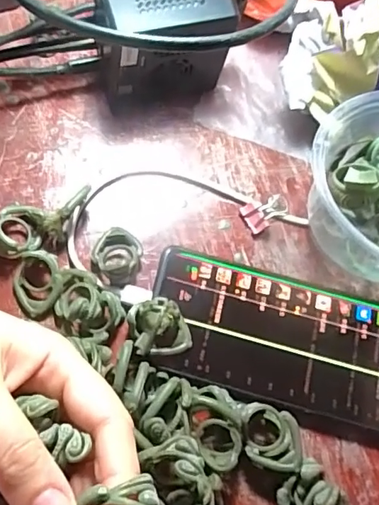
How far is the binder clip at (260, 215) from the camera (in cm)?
31.9
